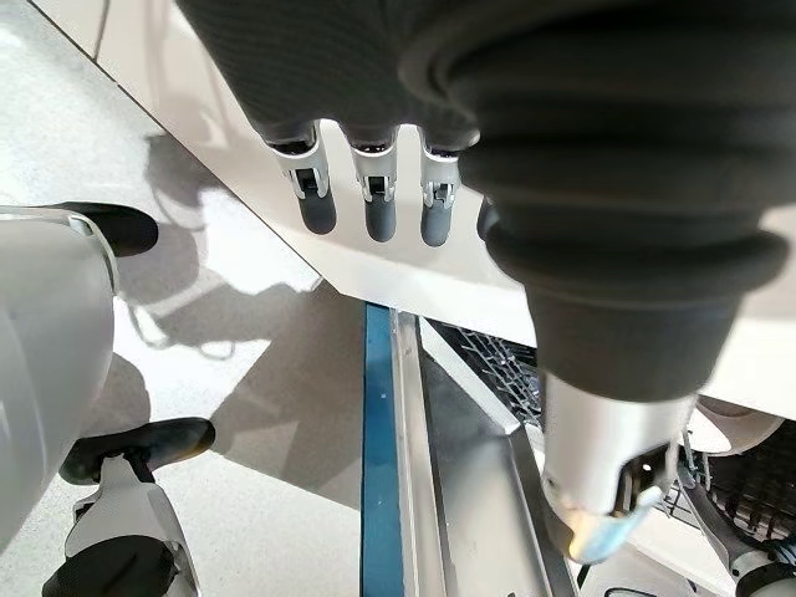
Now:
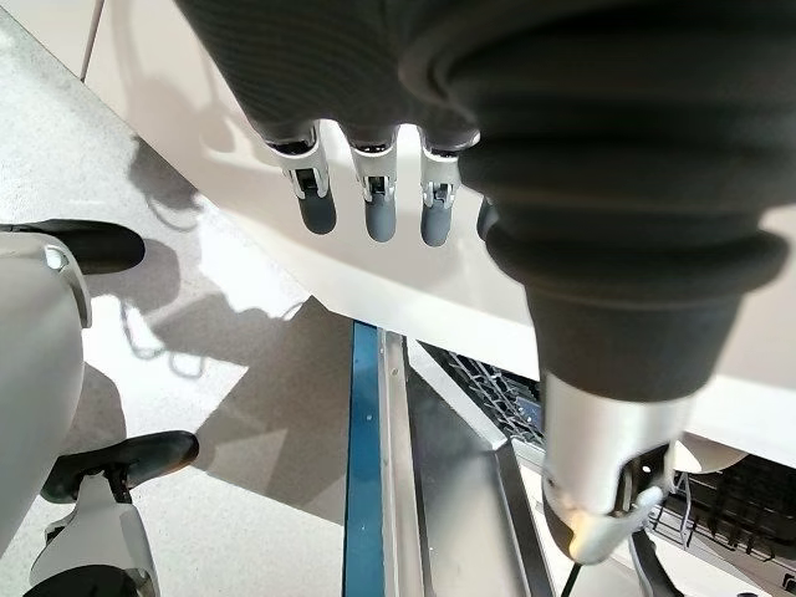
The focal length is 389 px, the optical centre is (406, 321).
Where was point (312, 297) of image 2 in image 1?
[324, 281]
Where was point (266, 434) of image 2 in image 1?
[281, 418]
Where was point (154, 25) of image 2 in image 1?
out of view
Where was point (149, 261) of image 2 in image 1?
[163, 245]
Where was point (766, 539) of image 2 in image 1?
[787, 520]
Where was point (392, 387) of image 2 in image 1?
[405, 367]
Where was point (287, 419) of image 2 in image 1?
[301, 403]
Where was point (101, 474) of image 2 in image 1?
[121, 456]
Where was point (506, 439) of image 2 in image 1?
[519, 424]
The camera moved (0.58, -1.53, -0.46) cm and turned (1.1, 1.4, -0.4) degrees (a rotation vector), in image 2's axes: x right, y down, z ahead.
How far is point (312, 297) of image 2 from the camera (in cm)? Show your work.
In image 1: (324, 281)
Lens distortion: small
With the camera's turn undone = (324, 281) rotated by (-1.1, -1.4, 0.4) degrees = (314, 288)
Shift in y = 288 − 297 = -9 px, too small to triangulate
Depth ≈ 71.1 cm
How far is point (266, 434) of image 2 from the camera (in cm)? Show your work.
In image 1: (281, 418)
Lens distortion: small
With the camera's turn undone = (281, 418) rotated by (-1.1, -1.4, 0.4) degrees = (269, 426)
Shift in y = 426 − 434 = -8 px, too small to triangulate
Depth ≈ 71.3 cm
